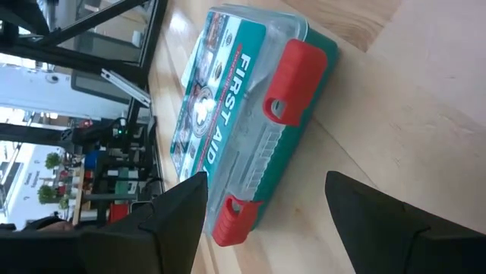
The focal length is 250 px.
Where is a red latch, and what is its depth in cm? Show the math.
Pixel: (302, 65)
Opposite edges: (279, 122), (310, 45)
Size in pixels = √((310 − 279)² + (122 − 45)²) = 83 px
Actual size ≈ 3.9 cm
Depth = focal length × actual size ÷ size in pixels = 250 × 3.9 ÷ 83 = 11.7 cm
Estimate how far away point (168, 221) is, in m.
0.065
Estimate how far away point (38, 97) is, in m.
3.397
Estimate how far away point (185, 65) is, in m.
0.389
